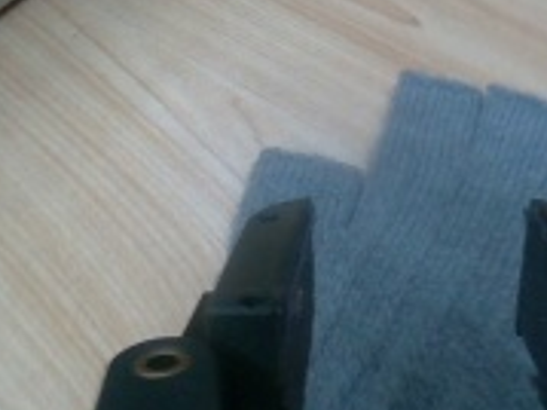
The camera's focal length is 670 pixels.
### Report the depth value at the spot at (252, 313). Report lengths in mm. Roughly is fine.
74 mm.

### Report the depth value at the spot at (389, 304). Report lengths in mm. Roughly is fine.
147 mm.

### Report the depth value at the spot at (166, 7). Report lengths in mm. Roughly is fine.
224 mm.

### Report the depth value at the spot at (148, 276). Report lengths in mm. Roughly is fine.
172 mm.

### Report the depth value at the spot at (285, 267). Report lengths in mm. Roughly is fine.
83 mm.

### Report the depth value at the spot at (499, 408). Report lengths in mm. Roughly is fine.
129 mm.

